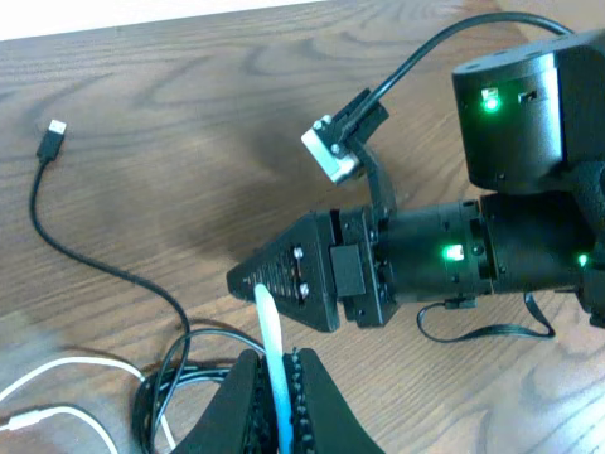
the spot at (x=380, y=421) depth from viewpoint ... 14.0 in
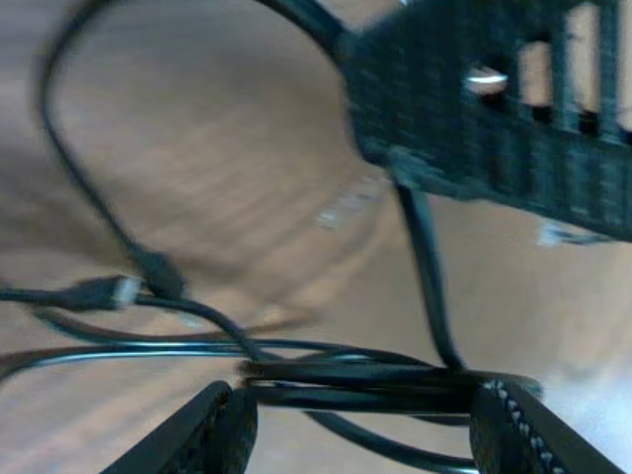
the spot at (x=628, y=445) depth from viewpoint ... 17.1 in
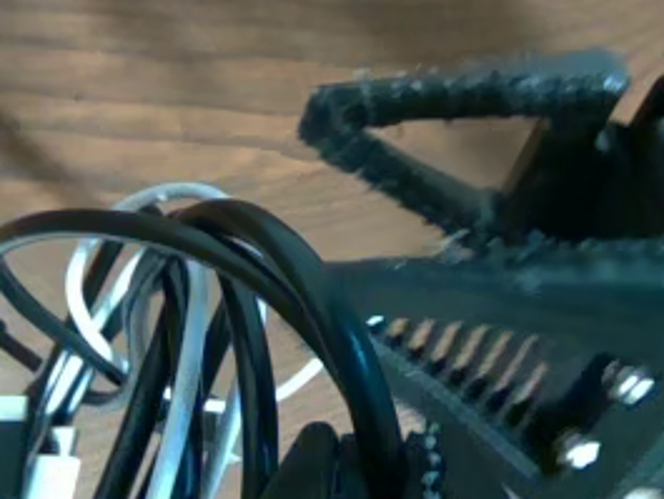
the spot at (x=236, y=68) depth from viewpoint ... 13.5 in
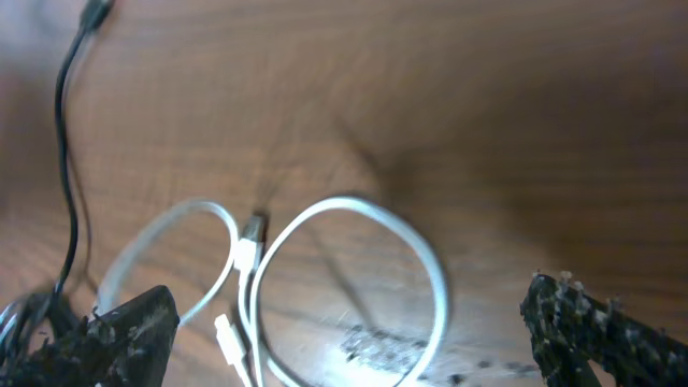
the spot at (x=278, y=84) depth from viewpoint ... 7.2 in
